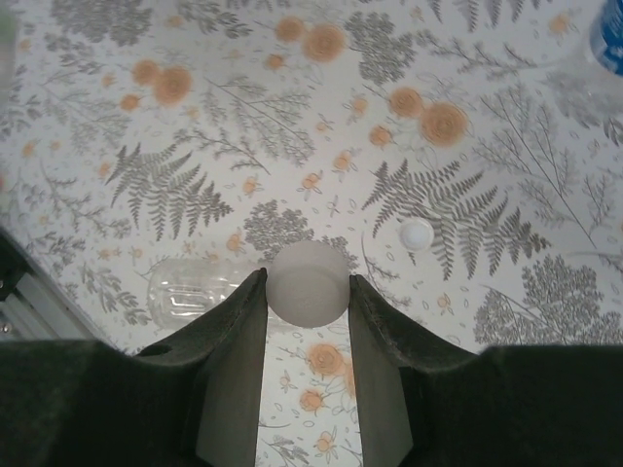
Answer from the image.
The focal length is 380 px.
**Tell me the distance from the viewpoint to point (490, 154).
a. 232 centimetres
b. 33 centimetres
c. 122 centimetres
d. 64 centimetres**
b.

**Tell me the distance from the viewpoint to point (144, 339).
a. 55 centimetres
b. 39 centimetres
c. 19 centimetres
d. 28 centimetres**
b.

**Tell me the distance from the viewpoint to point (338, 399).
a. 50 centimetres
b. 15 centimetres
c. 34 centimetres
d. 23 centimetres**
c.

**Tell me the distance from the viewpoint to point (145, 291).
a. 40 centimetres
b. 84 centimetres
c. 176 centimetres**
a.

